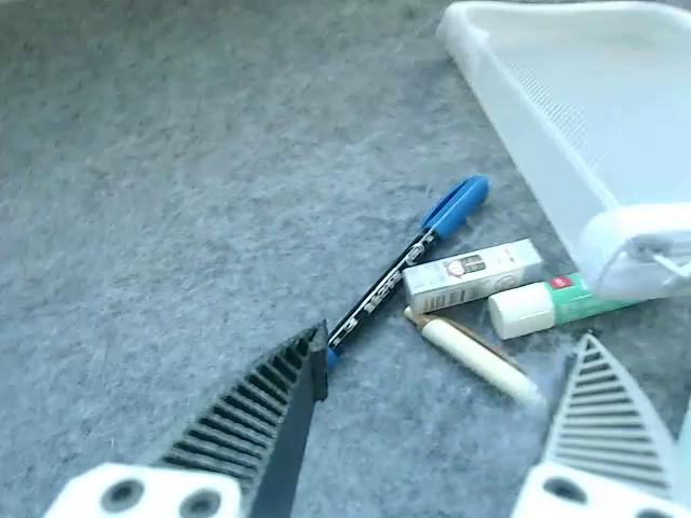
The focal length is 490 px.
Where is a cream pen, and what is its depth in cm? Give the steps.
Pixel: (455, 339)
Edge pixels: (467, 366), (484, 341)
Size in pixels = √((484 − 467)² + (366 − 341)²) = 30 px
Actual size ≈ 1.4 cm
Depth = focal length × actual size ÷ size in pixels = 490 × 1.4 ÷ 30 = 22.9 cm
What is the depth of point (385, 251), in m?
0.25
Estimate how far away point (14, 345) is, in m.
0.24
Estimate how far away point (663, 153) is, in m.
0.25
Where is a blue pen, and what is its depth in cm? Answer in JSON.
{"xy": [466, 196], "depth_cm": 24.3}
